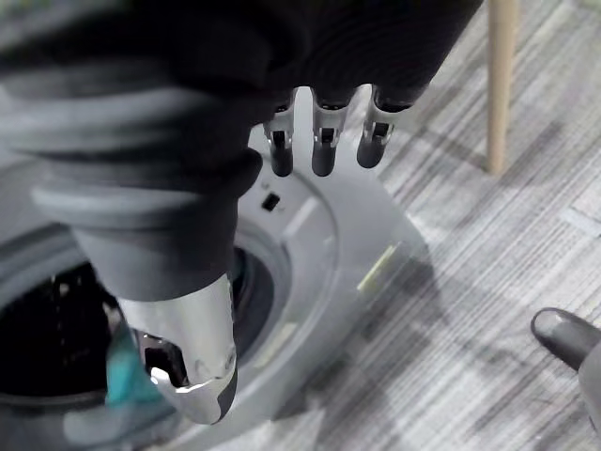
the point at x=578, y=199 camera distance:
45.2cm.
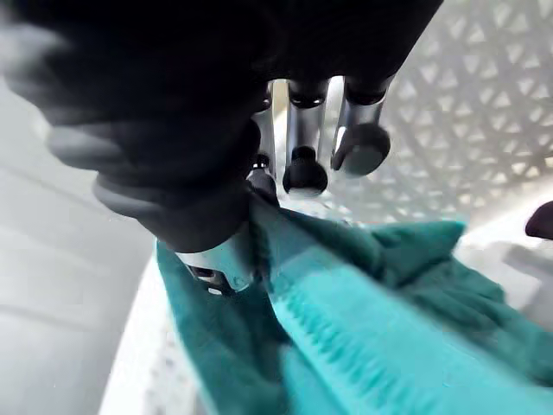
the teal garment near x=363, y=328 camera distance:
5.9cm.
